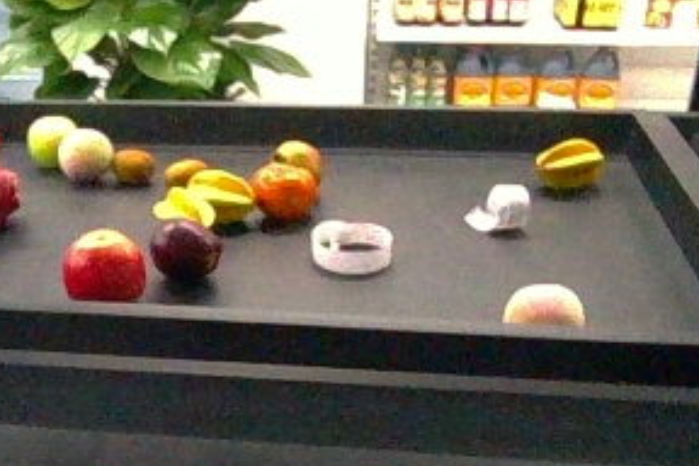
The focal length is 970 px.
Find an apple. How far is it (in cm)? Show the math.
Pixel: (105, 263)
Edges: (64, 264), (144, 264)
Size in the image = 144 - 64 = 80 px
Physical size ≈ 8.9 cm
Depth = focal length × physical size / size in the image = 970 × 8.9 / 80 = 107.9 cm
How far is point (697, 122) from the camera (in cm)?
146.4
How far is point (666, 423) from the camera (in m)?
0.798
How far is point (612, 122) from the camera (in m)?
1.451
